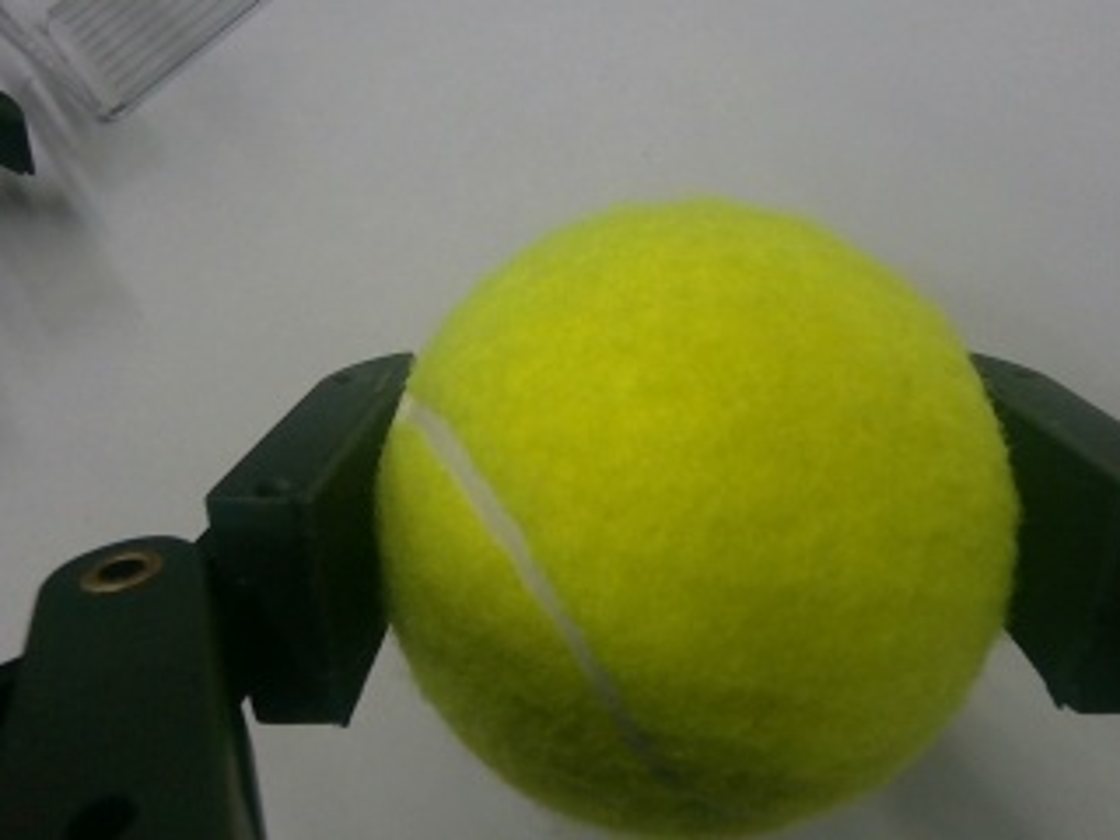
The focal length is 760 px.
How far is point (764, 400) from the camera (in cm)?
6.6
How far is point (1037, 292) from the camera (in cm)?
16.3
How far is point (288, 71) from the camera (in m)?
0.268
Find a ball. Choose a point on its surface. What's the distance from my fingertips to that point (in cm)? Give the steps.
Where the fingertips would meet: at (681, 463), depth ≈ 11.2 cm
Ball: at (698, 505), depth ≈ 6.4 cm
Ahead = object depth - fingertip depth = 6.4 - 11.2 = -4.8 cm
Right of the fingertips ≈ -0.2 cm
Down from the fingertips ≈ 0.1 cm
Distance = sqrt(ahead^2 + right^2 + down^2) = sqrt((-4.8)^2 + (-0.2)^2 + 0.1^2) = 4.8 cm
